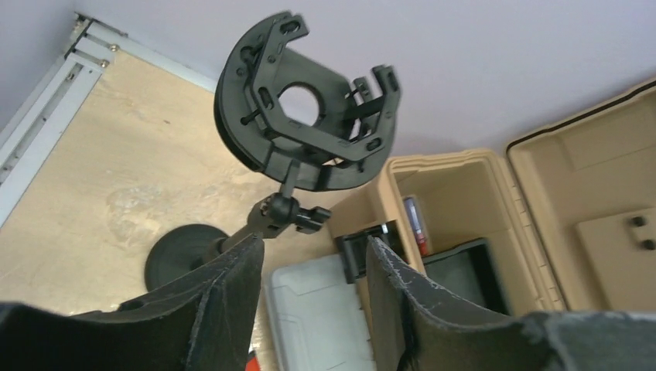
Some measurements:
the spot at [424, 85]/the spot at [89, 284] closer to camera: spot at [89, 284]
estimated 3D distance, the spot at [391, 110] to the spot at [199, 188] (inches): 12.8
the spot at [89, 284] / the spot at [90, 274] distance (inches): 0.4
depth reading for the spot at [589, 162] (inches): 17.2
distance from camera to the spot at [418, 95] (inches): 18.2
